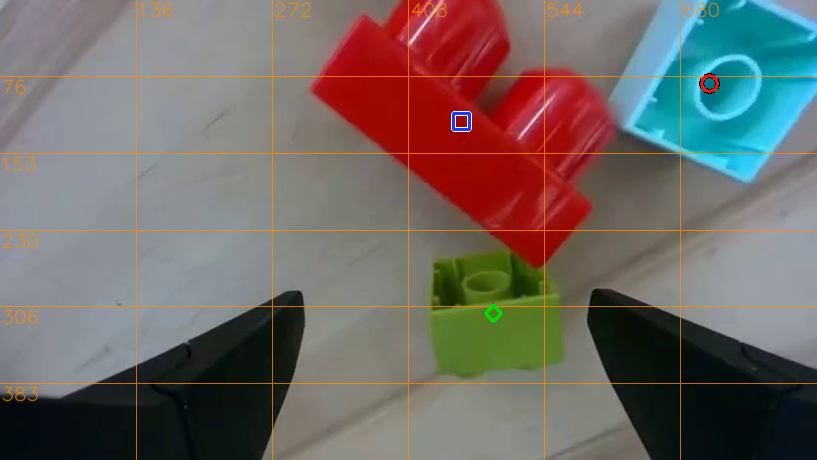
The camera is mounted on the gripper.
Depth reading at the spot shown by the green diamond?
3.9 inches
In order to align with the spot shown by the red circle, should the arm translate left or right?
right
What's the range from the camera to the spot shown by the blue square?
3.3 inches
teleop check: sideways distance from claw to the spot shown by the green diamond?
right 0.4 inches
